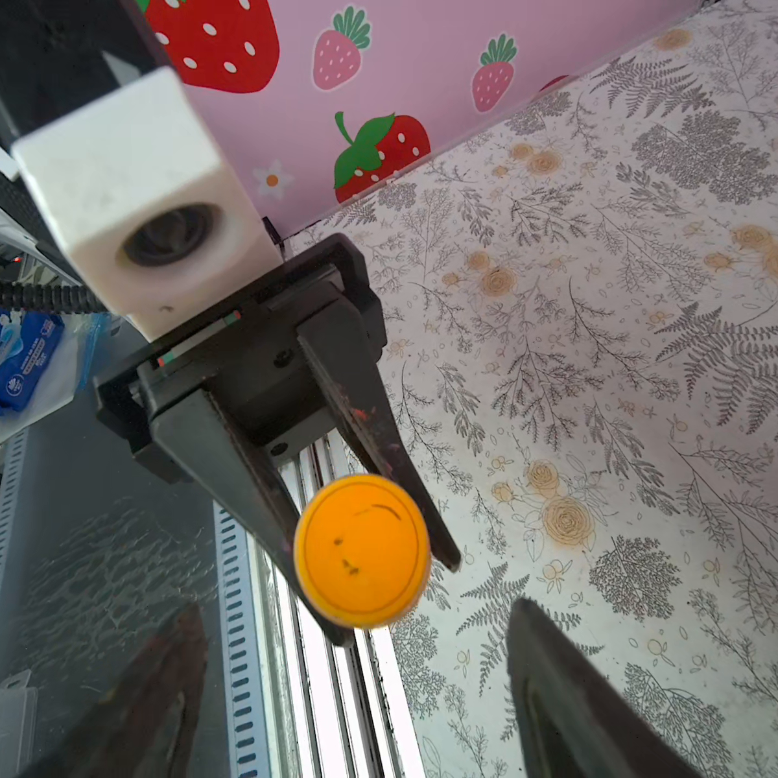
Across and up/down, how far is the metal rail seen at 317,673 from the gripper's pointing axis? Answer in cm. Shift 3.5 cm to the left and 31.7 cm down.
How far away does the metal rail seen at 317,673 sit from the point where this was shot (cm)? Roughly 40.2 cm from the viewpoint.
